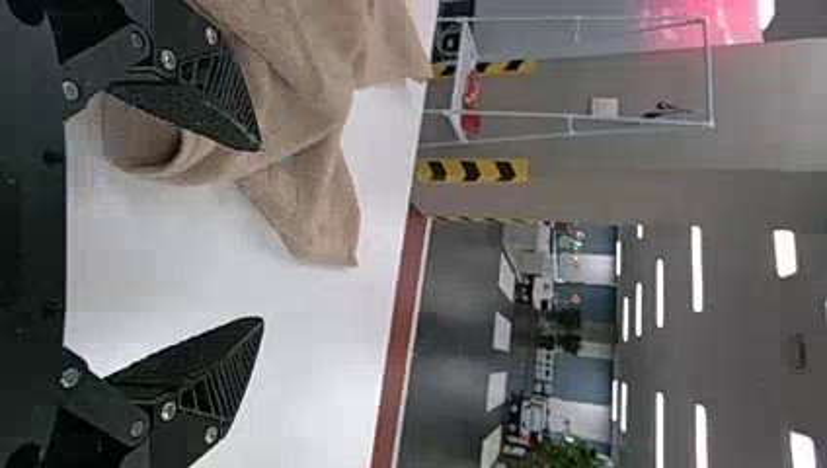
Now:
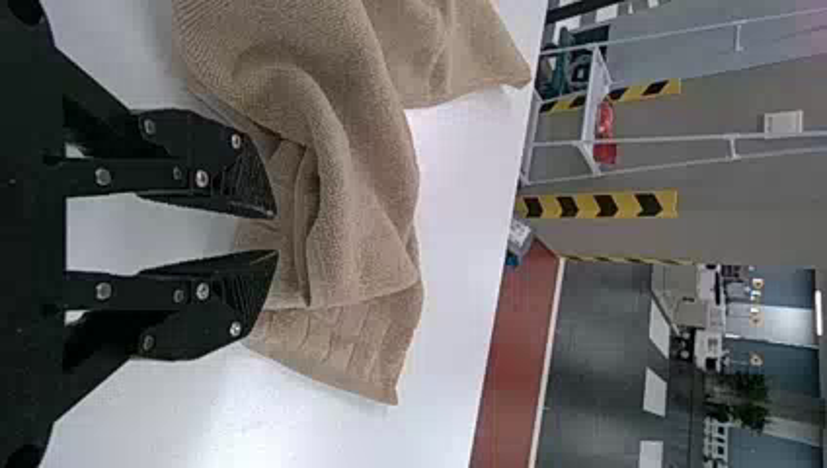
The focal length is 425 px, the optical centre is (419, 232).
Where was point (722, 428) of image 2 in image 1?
[549, 355]
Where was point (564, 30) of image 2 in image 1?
[440, 2]
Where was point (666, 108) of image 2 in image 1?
[521, 84]
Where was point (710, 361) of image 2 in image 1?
[544, 302]
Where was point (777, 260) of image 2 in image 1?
[596, 218]
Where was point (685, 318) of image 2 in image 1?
[526, 268]
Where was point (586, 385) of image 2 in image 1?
[448, 331]
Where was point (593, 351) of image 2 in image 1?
[454, 301]
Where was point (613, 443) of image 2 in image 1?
[469, 378]
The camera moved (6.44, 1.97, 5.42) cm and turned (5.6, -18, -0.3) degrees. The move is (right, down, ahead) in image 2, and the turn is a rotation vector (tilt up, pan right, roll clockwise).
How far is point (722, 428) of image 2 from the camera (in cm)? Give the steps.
In image 1: (549, 355)
Lens distortion: small
With the camera's turn undone = (549, 355) rotated by (-5.6, 18, 0.3) degrees = (725, 429)
Disparity in x = 725 - 722 = 3 px, too small to triangulate
Depth ≈ 1093.3 cm
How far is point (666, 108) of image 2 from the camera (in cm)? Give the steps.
In image 1: (521, 84)
Lens distortion: small
With the camera's turn undone = (521, 84) rotated by (-5.6, 18, 0.3) degrees = (674, 114)
Disparity in x = 674 - 666 = 8 px, too small to triangulate
Depth ≈ 205.6 cm
